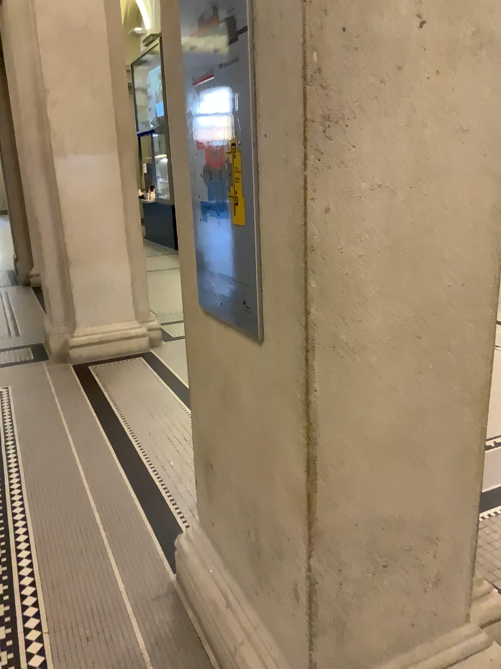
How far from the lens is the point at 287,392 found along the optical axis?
4.20 feet

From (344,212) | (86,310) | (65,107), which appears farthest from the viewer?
(86,310)

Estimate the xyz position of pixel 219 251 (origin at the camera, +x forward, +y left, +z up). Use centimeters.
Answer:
(151, 8, 21)

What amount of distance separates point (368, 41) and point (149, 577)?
6.76 feet

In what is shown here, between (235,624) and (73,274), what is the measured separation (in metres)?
3.66

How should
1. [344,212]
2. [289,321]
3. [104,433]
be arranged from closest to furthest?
1. [344,212]
2. [289,321]
3. [104,433]

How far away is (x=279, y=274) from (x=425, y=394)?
477 mm

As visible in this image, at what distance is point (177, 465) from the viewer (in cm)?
311

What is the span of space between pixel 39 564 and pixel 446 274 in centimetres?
205

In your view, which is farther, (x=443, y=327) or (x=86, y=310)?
(x=86, y=310)

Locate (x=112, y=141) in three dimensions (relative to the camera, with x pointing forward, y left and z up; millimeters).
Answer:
(4902, 1209, 1637)

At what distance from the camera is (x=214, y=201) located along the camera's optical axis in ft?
4.89

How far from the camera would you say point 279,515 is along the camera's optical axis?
1434 mm

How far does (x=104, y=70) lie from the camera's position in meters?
4.66

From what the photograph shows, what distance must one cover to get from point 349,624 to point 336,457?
494mm

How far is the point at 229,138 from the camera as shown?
1.35 meters

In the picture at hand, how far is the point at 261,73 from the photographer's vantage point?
1.16 metres

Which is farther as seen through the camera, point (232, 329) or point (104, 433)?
point (104, 433)

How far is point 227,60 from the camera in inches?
51.1

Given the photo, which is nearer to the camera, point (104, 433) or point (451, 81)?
point (451, 81)

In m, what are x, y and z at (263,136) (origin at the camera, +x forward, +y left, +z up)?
(1.20, -0.03, 0.41)

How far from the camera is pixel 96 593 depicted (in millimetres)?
2188

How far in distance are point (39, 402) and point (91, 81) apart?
262 centimetres
